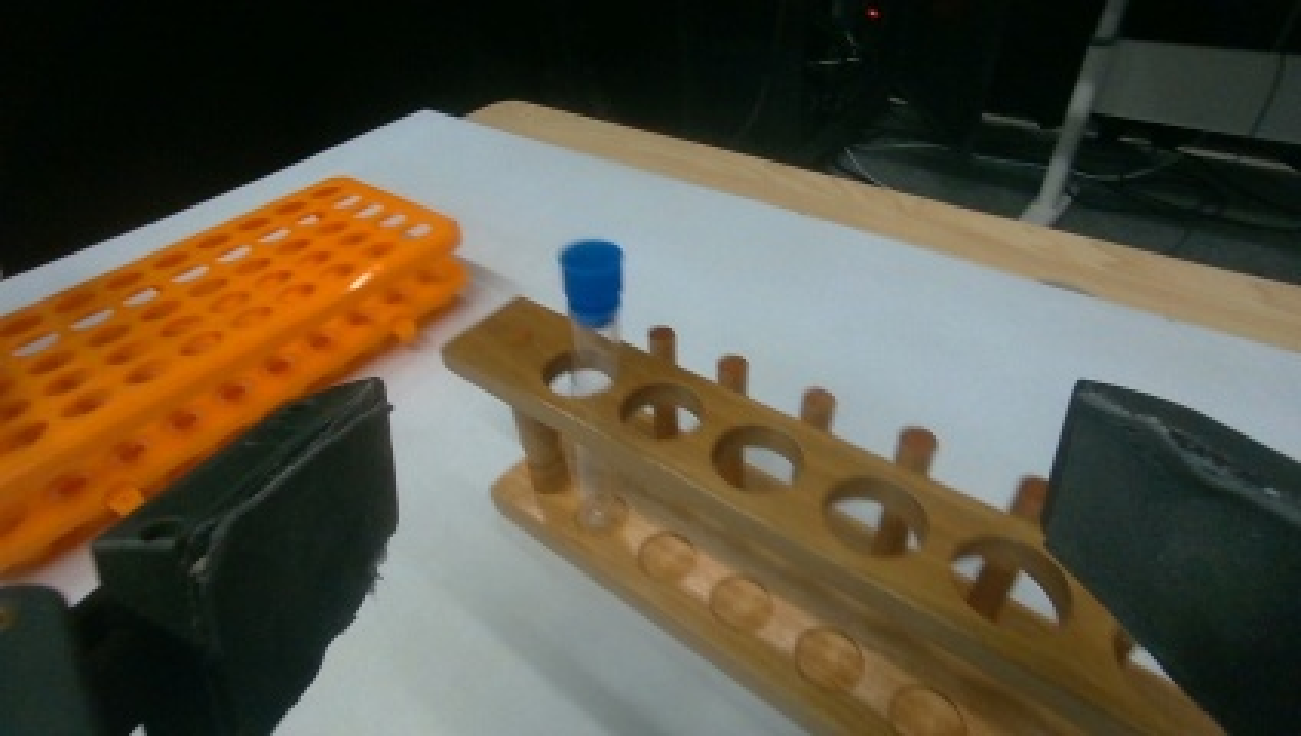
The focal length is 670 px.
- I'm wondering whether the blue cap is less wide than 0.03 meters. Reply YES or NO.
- YES
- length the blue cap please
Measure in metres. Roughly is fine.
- ~0.02 meters
